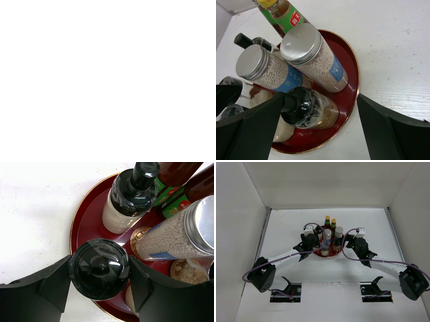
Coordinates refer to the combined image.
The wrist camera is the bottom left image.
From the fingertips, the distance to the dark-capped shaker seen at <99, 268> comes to 41 mm.
